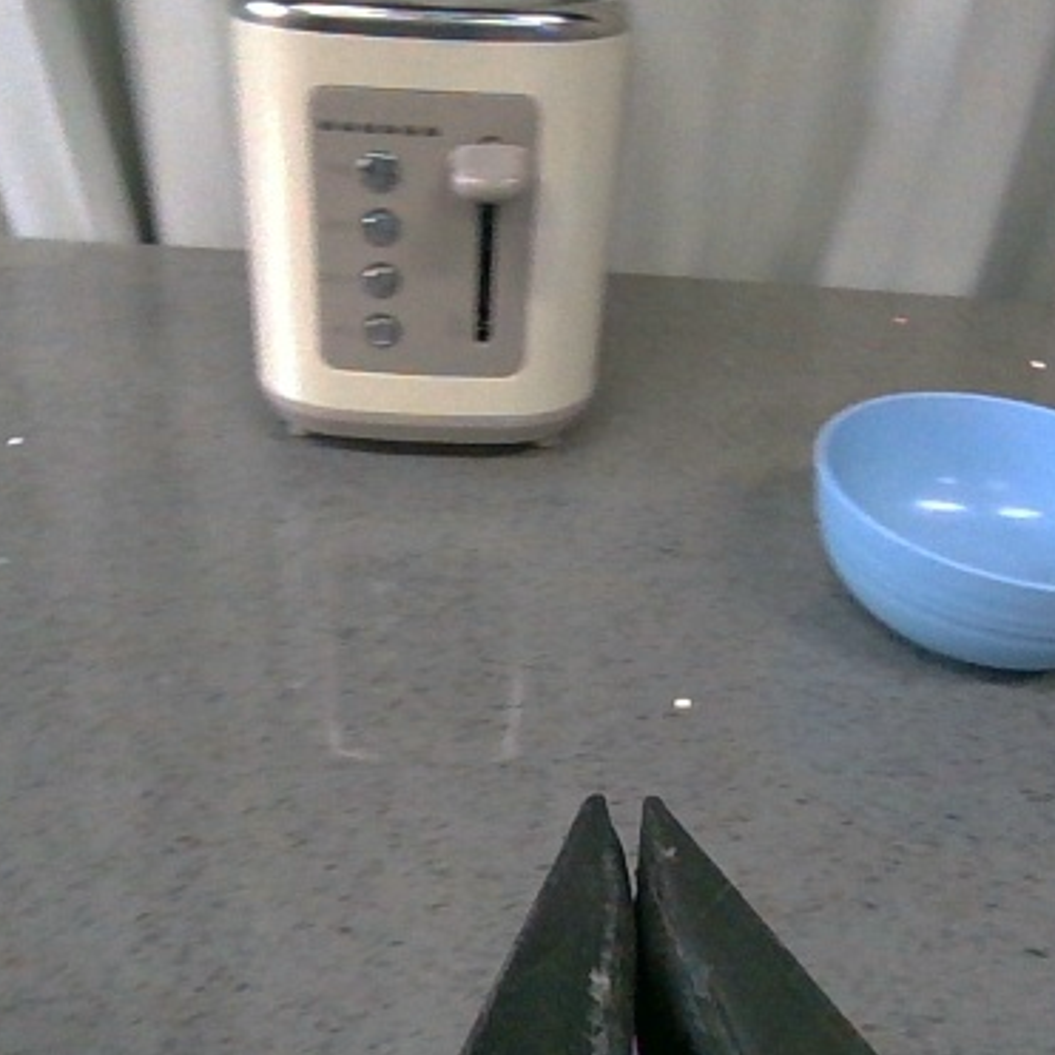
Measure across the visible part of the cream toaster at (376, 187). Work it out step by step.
Real span ≈ 14.0 cm
Opposite edges: (245, 187), (609, 187)
Span in the image = 609 − 245 = 364 px
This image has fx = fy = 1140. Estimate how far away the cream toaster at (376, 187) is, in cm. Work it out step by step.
Distance = focal length × real span ÷ span in the image = 1140 × 14.0 ÷ 364 = 43.8 cm
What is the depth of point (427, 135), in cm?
41.2
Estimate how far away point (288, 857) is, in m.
0.311
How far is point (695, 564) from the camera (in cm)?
43.9
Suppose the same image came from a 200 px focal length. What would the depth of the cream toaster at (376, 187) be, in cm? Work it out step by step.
Distance = focal length × real span ÷ span in the image = 200 × 14.0 ÷ 364 = 7.7 cm
